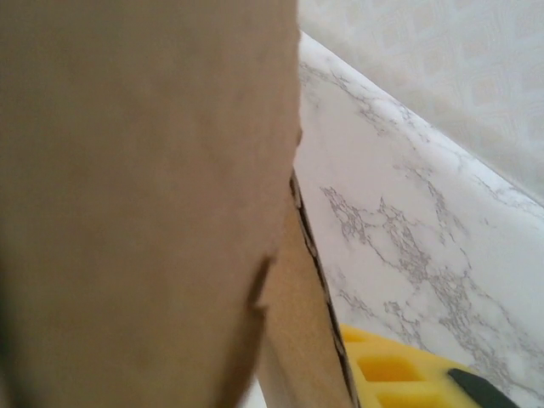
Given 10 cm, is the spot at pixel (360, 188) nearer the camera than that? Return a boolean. false
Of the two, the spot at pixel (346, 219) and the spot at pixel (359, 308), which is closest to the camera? the spot at pixel (359, 308)
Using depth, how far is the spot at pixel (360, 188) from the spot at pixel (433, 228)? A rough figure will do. approximately 7 cm
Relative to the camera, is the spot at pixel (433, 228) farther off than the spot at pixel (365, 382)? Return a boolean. true
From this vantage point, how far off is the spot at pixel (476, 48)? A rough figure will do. approximately 33 cm
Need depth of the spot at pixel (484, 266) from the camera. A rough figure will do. approximately 28 cm
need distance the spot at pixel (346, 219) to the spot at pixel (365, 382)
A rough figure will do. approximately 24 cm
